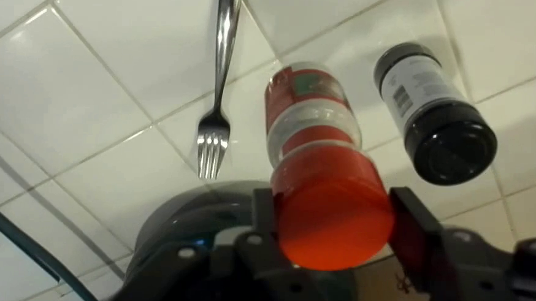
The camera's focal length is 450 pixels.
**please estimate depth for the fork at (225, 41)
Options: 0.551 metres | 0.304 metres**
0.304 metres

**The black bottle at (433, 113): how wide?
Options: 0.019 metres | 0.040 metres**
0.040 metres

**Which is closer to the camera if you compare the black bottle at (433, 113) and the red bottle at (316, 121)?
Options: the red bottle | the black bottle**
the red bottle

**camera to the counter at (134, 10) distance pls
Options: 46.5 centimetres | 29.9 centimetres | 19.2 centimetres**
29.9 centimetres

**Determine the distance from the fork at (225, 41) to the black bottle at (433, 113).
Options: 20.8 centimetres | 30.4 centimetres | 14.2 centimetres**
14.2 centimetres

